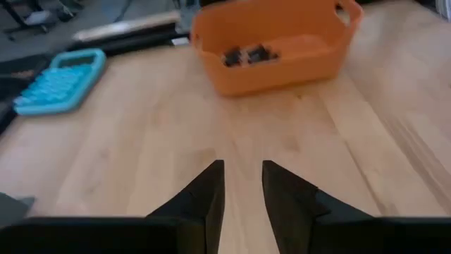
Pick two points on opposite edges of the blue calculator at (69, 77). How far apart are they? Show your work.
Real span ≈ 16.2 cm
Edge pixels: (35, 114), (96, 49)
Span in the image = √((96 - 35)² + (114 - 49)²) = 89 px
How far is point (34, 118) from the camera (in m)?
0.376
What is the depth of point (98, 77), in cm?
42.8
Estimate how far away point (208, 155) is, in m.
0.261
